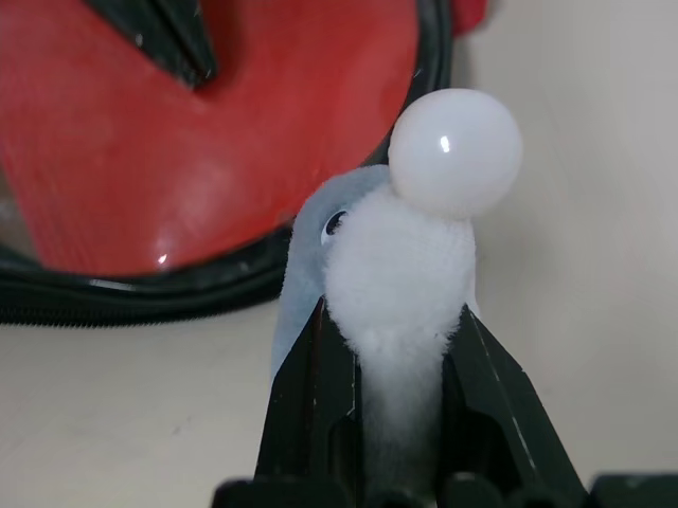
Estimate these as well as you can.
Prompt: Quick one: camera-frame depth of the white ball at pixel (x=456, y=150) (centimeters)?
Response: The camera is 6.4 cm from the white ball at pixel (x=456, y=150).

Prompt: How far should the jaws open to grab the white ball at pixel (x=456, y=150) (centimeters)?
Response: Close to 2.1 cm.

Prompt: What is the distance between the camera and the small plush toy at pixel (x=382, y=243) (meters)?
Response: 0.069 m.

